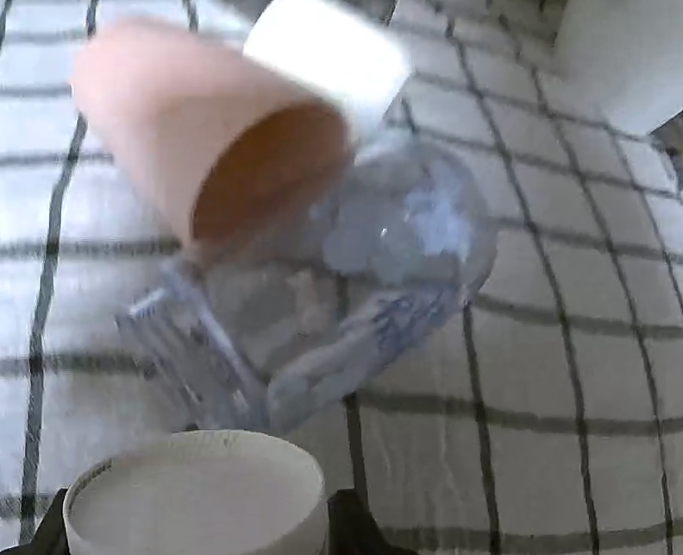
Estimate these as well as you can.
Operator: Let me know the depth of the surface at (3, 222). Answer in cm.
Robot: 19.3 cm.
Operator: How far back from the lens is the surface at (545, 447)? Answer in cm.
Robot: 21.5 cm.
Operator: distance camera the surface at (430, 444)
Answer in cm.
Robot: 19.9 cm.
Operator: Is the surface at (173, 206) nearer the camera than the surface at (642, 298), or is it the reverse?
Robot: The surface at (173, 206).
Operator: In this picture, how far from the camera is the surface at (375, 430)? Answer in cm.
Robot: 19.6 cm.
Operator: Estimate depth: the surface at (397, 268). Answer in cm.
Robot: 15.3 cm.
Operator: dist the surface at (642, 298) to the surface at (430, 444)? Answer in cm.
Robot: 17.8 cm.
